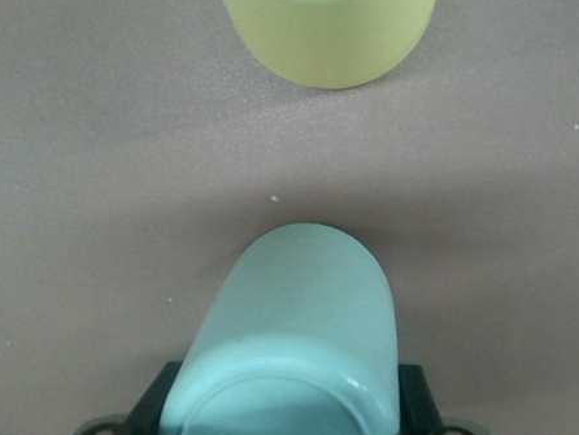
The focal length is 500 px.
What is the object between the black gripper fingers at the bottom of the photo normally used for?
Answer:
It is a cup, which is normally used for holding drinks.
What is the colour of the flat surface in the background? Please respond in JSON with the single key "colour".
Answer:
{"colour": "grey"}
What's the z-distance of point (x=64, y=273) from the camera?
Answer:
200 millimetres or so.
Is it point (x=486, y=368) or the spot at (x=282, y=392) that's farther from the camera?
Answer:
Point (x=486, y=368) is deeper.
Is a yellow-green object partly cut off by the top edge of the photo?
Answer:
Yes, it is.
